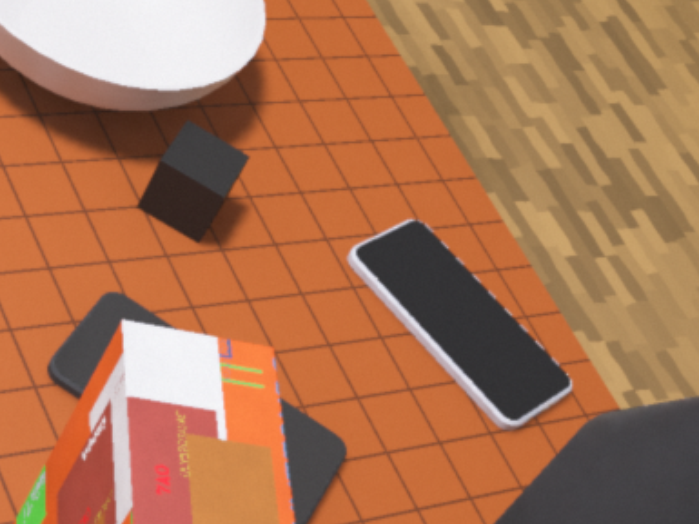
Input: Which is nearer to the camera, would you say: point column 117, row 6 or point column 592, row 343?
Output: Point column 117, row 6.
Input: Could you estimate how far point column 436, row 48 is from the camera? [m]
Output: 2.768m.
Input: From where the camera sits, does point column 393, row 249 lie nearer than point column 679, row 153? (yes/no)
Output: Yes.
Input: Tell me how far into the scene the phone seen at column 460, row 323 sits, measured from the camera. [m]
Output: 1.020m.
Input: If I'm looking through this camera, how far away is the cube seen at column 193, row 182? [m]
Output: 0.956m.
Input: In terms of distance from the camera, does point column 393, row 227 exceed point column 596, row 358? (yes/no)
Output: No.
